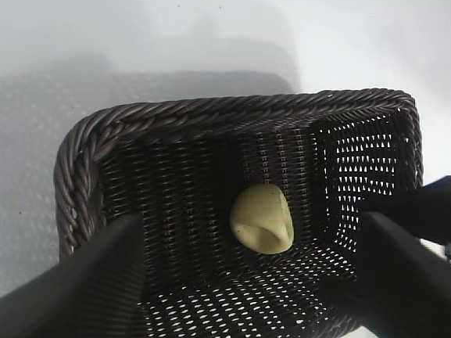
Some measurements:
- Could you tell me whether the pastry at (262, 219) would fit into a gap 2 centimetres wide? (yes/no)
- No
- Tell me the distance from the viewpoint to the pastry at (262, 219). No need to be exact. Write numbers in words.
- Thirty-four centimetres
